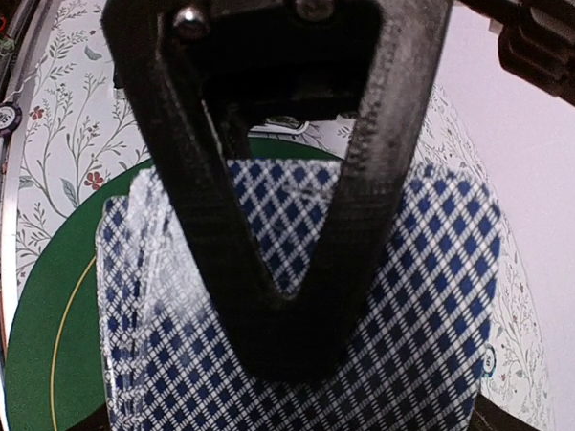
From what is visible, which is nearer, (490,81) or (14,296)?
(14,296)

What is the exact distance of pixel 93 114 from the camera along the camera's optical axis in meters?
0.244

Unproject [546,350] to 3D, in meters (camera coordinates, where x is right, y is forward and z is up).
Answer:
(0.487, 0.439, -0.252)

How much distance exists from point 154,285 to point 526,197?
630 millimetres

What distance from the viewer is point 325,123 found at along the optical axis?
14.66 inches

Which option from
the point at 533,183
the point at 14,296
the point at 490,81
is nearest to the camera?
the point at 14,296

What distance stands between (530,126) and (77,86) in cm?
67.3

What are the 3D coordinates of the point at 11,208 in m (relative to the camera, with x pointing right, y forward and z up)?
(-0.209, 0.184, 0.006)

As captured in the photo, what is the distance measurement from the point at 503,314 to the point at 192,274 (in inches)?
20.15

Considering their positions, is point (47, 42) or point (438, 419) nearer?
point (438, 419)

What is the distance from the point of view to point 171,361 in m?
0.061

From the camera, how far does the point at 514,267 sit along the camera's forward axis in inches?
18.72

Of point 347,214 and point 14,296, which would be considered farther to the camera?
point 14,296

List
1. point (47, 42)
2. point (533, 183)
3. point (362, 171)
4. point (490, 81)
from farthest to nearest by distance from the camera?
1. point (490, 81)
2. point (533, 183)
3. point (47, 42)
4. point (362, 171)

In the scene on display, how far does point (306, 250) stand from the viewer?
0.060 metres

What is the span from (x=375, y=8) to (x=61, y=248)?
23.8 cm

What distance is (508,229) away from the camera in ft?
1.678

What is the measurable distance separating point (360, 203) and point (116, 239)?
51 millimetres

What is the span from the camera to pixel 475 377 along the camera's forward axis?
0.051 metres

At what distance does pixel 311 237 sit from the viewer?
60 millimetres

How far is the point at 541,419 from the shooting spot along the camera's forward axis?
375 mm

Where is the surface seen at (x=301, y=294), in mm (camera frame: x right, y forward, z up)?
(2, 54, -13)
